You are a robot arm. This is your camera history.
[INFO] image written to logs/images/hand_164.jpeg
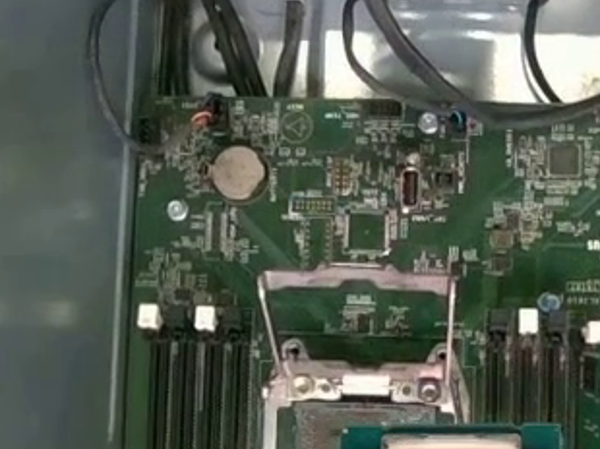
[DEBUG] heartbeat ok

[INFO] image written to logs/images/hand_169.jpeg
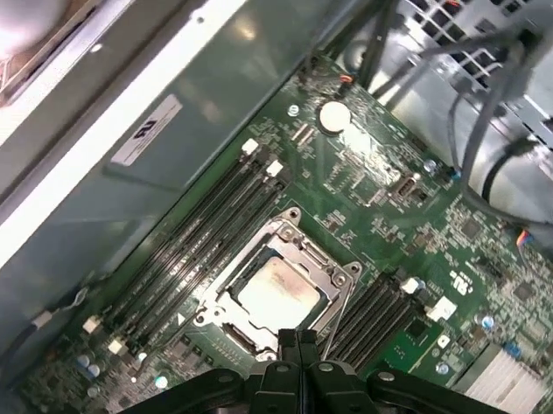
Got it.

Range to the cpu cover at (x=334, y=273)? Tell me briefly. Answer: Looks like 22.8 cm.
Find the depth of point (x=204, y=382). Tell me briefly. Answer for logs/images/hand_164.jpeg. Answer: Depth: 28.9 cm.
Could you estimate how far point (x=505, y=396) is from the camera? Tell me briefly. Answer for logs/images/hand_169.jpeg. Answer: 23.0 cm.
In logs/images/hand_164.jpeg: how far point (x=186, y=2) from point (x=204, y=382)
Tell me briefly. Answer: About 15.2 cm.
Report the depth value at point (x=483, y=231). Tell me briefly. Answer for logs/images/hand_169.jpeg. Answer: 24.0 cm, roughly.
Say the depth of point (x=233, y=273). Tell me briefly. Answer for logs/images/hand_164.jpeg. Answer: About 29.5 cm from the camera.
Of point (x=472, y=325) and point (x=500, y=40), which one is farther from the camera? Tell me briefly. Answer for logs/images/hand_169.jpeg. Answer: Farther: point (x=472, y=325)
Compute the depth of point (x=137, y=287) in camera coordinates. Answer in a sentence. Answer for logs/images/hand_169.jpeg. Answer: It's 22.5 cm away.
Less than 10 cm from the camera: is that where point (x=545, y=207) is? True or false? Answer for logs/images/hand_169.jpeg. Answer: false
